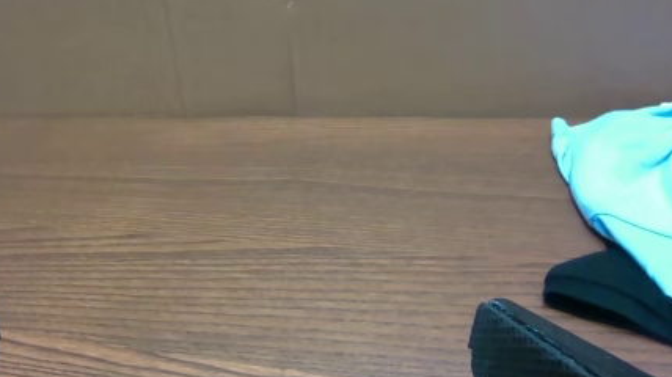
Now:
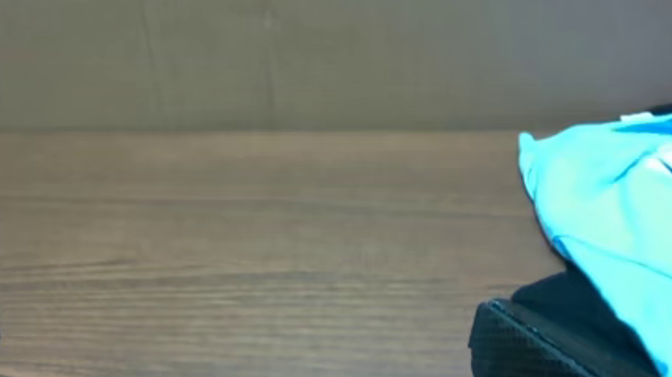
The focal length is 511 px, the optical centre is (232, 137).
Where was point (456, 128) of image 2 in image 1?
[483, 115]
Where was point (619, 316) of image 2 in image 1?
[667, 292]
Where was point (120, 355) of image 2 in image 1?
[132, 323]
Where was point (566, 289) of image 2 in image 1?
[607, 267]
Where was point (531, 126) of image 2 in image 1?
[563, 113]
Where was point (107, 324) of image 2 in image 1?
[120, 294]
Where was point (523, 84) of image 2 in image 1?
[555, 69]
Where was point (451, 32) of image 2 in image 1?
[479, 14]
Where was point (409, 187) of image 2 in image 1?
[435, 170]
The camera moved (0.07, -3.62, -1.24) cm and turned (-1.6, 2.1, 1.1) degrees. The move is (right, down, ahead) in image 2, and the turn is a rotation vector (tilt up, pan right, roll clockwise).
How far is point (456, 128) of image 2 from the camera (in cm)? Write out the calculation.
Match in image 1: (483, 115)
Lens distortion: small
Without the rotation = (483, 115) rotated by (1.6, -2.1, -1.1) degrees = (460, 97)
Parallax in y = 97 - 128 = -31 px
Pixels from centre = 97 - 137 = -40 px
Depth = (focal length * move down - pixels from centre * move ahead) / parallax = (511 * (-3.62) - (-40) * (-1.24)) / (-31) = (-1849.82 - 49.6) / (-31) = -1899.42 / (-31) = 61.3 cm
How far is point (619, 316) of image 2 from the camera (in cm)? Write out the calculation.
Match in image 1: (667, 292)
Lens distortion: small
Without the rotation = (667, 292) rotated by (1.6, -2.1, -1.1) degrees = (635, 264)
Parallax in y = 264 - 316 = -52 px
Pixels from centre = 264 - 137 = 127 px
Depth = (focal length * move down - pixels from centre * move ahead) / parallax = (511 * (-3.62) - 127 * (-1.24)) / (-52) = (-1849.82 - (-157.48)) / (-52) = -1692.34 / (-52) = 32.5 cm
